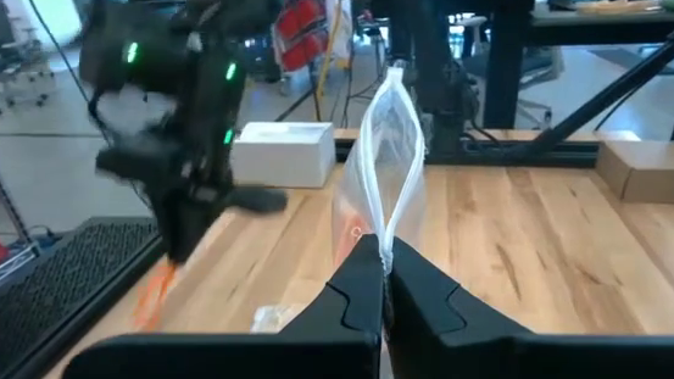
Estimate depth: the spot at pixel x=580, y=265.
43.7 cm
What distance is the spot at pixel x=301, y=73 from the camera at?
383.4 cm
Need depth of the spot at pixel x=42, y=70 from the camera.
469.0 cm
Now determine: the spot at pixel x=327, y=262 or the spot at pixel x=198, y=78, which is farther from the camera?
the spot at pixel x=327, y=262
